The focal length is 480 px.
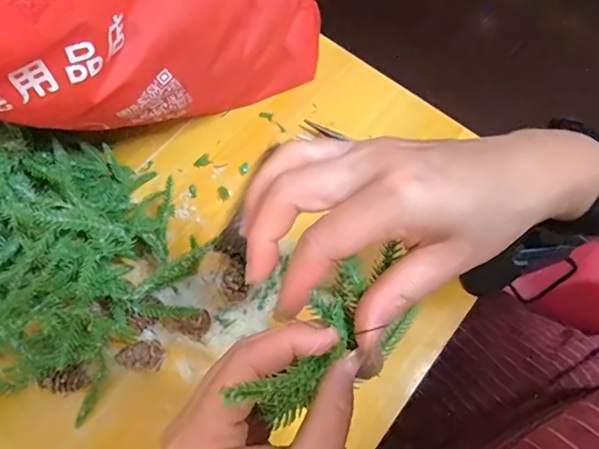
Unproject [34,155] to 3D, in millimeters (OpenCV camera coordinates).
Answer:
(-196, -51, 357)

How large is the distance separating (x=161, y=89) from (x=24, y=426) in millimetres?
287

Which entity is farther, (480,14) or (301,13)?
(480,14)

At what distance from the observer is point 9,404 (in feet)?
1.262

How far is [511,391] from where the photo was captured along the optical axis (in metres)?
0.421

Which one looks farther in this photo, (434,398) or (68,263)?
(434,398)

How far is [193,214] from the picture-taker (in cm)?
41.7

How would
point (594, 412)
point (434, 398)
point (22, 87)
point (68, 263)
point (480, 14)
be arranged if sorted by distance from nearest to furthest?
point (594, 412), point (22, 87), point (68, 263), point (434, 398), point (480, 14)

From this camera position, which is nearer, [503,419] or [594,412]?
[594,412]

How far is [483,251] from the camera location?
0.202 meters

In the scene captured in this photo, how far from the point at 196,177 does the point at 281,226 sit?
0.243 m

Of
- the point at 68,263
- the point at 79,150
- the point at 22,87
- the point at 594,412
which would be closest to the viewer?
the point at 594,412

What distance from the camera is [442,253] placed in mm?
197

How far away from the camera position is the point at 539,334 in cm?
44.6

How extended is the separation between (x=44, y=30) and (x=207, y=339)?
0.235 m

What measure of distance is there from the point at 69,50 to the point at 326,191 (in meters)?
0.182

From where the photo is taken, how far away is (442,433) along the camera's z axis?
428mm

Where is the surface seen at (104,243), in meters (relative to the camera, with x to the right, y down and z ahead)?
(-0.132, 0.013, 0.328)

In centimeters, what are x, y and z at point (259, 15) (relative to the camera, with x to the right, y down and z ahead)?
(-3.3, -17.5, 40.6)

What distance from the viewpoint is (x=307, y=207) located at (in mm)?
204

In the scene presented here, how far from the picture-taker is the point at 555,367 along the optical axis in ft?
1.387

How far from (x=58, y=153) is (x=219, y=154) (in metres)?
0.134

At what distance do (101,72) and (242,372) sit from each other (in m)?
0.218
